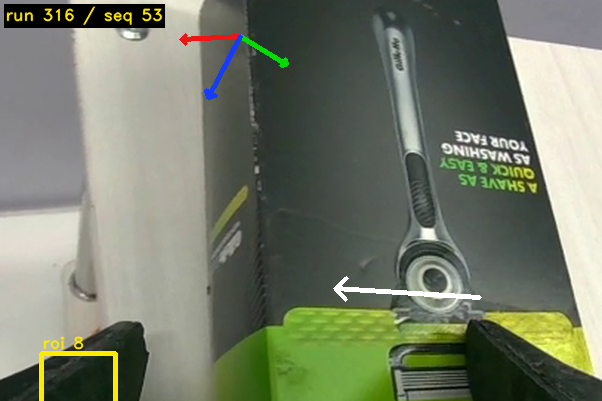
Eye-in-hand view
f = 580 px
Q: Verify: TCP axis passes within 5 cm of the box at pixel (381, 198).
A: Yep
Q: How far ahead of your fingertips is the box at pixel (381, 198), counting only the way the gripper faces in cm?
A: 2.9 cm
